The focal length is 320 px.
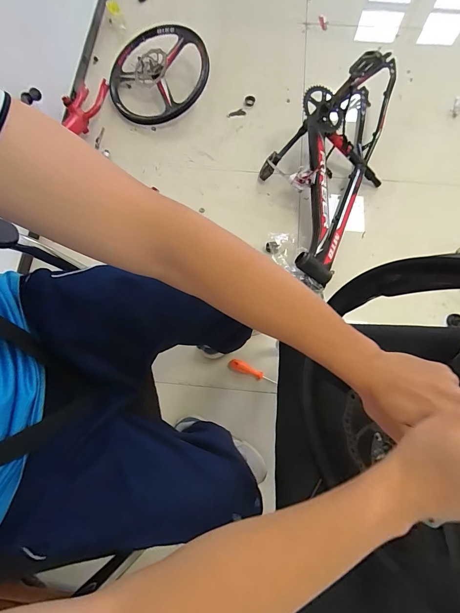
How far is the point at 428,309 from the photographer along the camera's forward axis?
3.444ft

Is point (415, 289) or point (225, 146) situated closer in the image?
point (415, 289)

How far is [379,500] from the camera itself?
0.232m

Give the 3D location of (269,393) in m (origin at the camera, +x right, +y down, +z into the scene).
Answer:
(0.121, 0.266, 0.971)

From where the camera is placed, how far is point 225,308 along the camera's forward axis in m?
0.300

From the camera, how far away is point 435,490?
8.63 inches

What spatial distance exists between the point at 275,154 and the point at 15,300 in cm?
103.0

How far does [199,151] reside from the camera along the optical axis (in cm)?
128.4

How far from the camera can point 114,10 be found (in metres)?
1.370

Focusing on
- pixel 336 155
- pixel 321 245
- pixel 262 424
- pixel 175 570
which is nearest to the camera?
pixel 175 570

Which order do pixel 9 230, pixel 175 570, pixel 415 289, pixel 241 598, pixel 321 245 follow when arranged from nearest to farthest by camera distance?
pixel 241 598
pixel 175 570
pixel 415 289
pixel 9 230
pixel 321 245

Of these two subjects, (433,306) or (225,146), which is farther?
(225,146)

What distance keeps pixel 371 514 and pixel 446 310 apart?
40.12 inches

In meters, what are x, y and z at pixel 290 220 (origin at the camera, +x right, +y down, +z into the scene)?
(0.225, -0.318, 1.170)

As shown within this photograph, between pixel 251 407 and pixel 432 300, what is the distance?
69.7 centimetres

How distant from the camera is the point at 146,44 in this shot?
1265 millimetres

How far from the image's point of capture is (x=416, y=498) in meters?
0.223

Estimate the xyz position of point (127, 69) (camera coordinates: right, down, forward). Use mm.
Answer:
(-423, -981, 1304)

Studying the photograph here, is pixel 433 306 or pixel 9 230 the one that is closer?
pixel 9 230

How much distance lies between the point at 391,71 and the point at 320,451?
141.5cm

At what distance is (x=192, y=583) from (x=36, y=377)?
32.2 centimetres

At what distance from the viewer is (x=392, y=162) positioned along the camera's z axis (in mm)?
1368

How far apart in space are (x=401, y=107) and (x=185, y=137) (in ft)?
2.974
